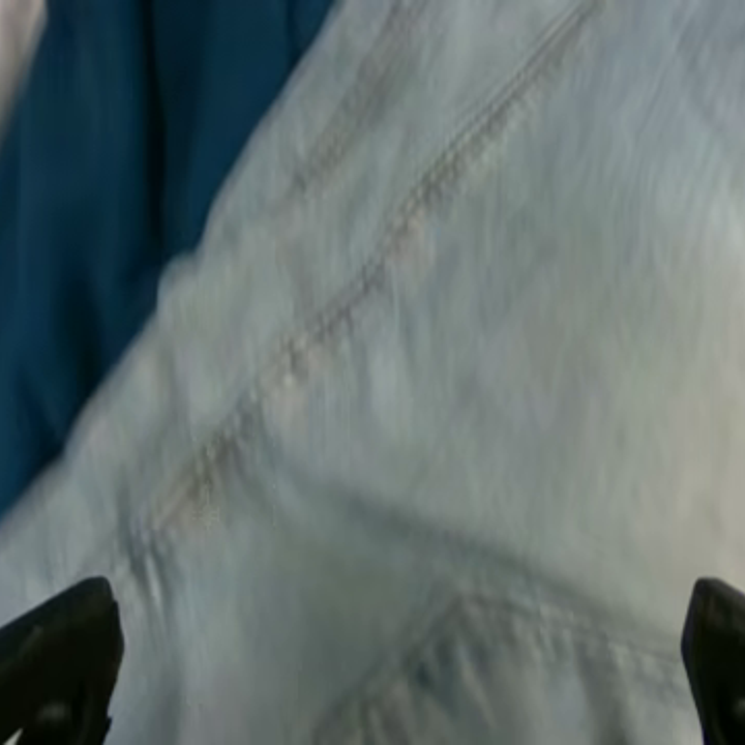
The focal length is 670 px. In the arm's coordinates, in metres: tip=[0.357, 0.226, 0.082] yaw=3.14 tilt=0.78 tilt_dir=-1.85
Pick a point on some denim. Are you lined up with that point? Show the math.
Denim: pixel (547, 371)
Where the gripper would land if it went straight down: (341, 599)
Offset right in the image ≈ 0.050 m
Offset up in the image ≈ 0.054 m
Image right, in the arm's axes = (cos(yaw), sin(yaw)) = (cos(3.14), sin(3.14)) = (-1.000, 0.002)
Image up, in the arm's axes = (-sin(yaw), cos(yaw)) = (-0.002, -1.000)
Move = offset right * image right + offset up * image up = 0.050 * (-1.000, 0.002) + 0.054 * (-0.002, -1.000) = (-0.050, -0.054) m
New position = tip + move = (0.357, 0.226) + (-0.050, -0.054) = (0.307, 0.172) m
Distance to move = sqrt((-0.050)^2 + (-0.054)^2) = 0.074 m
Lined up (within 0.02 m)? 0.074 >= 0.02, so no
